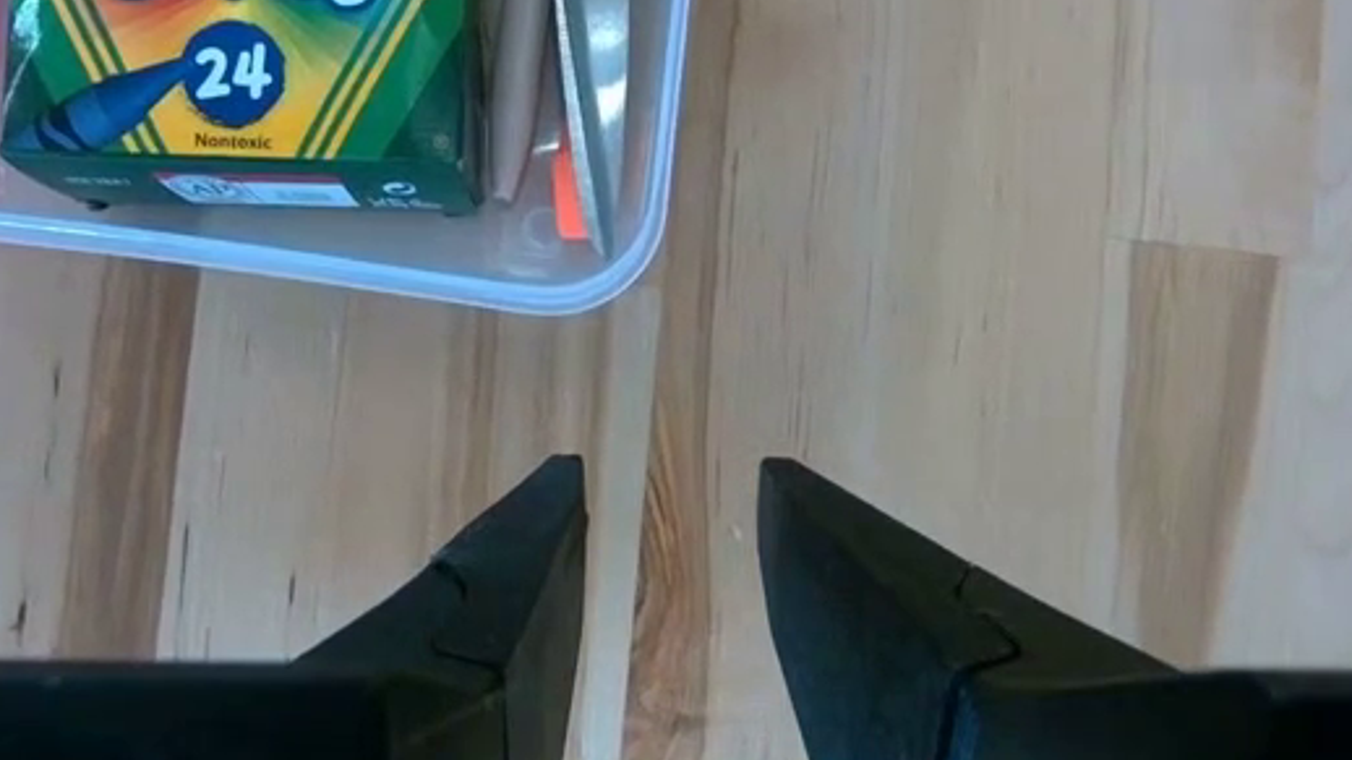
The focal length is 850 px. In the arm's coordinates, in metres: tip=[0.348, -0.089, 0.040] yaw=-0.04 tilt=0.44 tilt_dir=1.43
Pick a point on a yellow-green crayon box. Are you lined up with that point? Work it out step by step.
Yellow-green crayon box: at (246, 61)
Going straight down, the gripper lands at: (650, 476)
Error right in the picture ~ -0.064 m
Error up in the picture ~ 0.065 m
Picture right, in the arm's axes = (cos(yaw), sin(yaw)) = (cos(-0.04), sin(-0.04)) = (0.999, -0.040)
Picture up, in the arm's axes = (-sin(yaw), cos(yaw)) = (0.040, 0.999)
Move = error right * picture right + error up * picture up = -0.064 * (0.999, -0.040) + 0.065 * (0.040, 0.999) = (-0.061, 0.067) m
Goal = tip + move = (0.348, -0.089) + (-0.061, 0.067) = (0.287, -0.022) m
Distance to move = sqrt((-0.061)**2 + 0.067**2) = 0.091 m
Lined up (within 0.02 m)? 0.091 >= 0.02, so no
